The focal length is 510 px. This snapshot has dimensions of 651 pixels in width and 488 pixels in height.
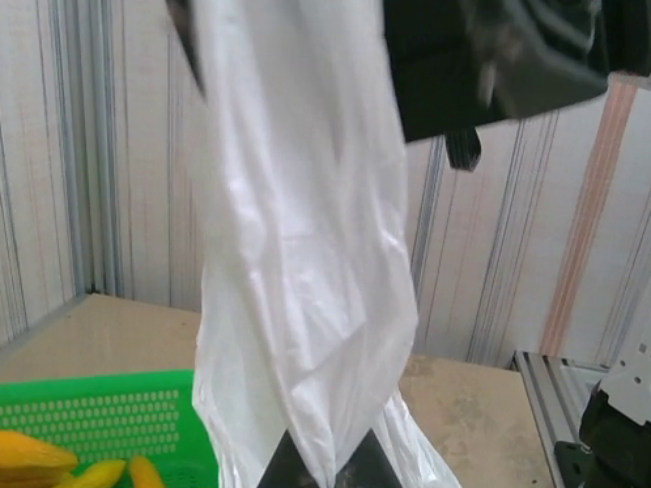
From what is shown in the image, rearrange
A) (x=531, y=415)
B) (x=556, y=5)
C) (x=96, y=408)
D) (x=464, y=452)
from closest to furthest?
(x=556, y=5), (x=96, y=408), (x=464, y=452), (x=531, y=415)

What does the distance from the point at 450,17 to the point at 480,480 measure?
22.42 inches

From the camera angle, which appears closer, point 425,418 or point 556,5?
point 556,5

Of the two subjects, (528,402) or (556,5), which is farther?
(528,402)

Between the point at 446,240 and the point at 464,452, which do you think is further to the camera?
the point at 446,240

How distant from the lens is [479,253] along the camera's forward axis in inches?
30.87

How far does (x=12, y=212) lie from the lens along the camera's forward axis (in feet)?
2.313

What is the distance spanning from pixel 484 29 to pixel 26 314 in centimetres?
83.3

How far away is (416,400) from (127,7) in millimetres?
702

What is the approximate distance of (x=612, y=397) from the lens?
0.473 m

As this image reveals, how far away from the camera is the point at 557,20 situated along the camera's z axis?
0.366 feet

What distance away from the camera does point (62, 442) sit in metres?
0.492

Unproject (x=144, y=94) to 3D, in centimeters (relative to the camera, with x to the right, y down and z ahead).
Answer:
(-28.3, -23.3, 78.9)

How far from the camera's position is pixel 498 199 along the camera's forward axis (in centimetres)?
75.3

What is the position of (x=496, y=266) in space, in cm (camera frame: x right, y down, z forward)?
(26.2, 3.4, 78.6)

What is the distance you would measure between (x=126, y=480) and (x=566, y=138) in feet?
2.261

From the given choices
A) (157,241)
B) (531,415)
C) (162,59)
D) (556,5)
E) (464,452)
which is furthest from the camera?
(157,241)

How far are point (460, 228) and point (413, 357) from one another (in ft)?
0.688

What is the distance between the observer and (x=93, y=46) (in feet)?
2.514

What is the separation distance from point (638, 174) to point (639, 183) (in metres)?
0.014

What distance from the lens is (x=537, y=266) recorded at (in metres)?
0.776

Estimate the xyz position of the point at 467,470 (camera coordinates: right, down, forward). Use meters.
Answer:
(0.160, 0.255, 0.575)

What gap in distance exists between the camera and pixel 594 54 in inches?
4.50
